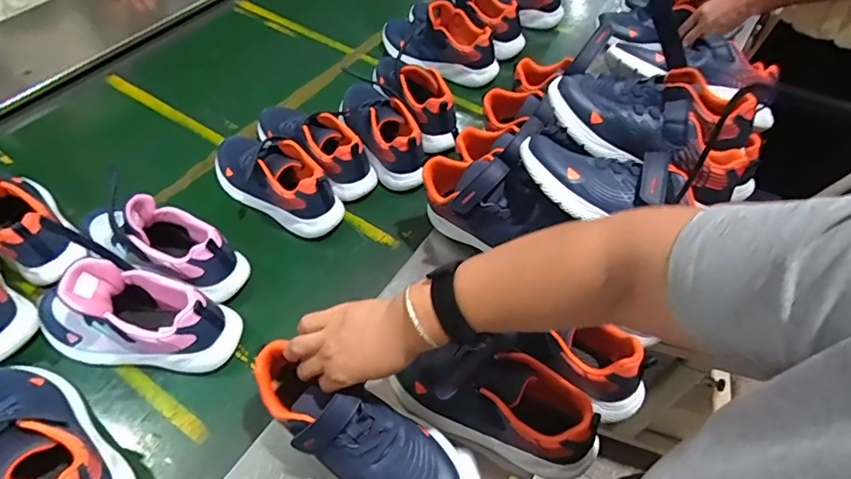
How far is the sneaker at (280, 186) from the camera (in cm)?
75.8
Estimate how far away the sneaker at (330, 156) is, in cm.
81.4
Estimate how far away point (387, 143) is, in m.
0.793
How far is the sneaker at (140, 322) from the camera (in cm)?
59.3
